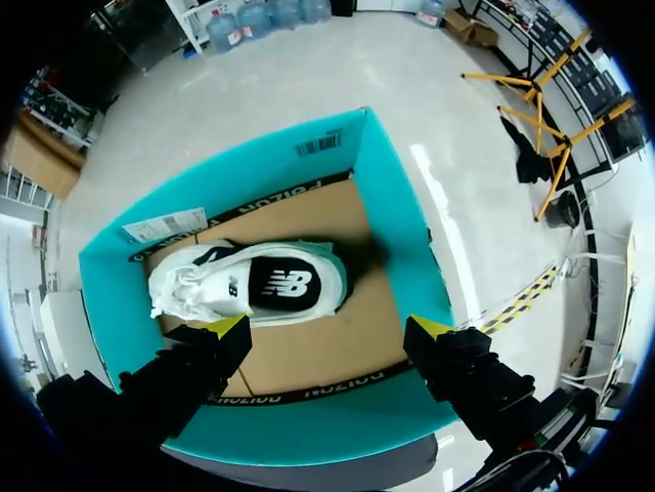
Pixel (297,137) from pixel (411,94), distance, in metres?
I'd say 1.47 m.

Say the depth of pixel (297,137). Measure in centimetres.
About 16 cm from the camera.

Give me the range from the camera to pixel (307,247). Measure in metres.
Estimated at 0.20 m.

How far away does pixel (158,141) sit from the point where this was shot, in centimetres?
118 cm or so.

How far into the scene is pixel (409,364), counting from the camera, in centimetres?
About 25 cm from the camera.

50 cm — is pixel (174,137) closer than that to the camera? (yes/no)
no

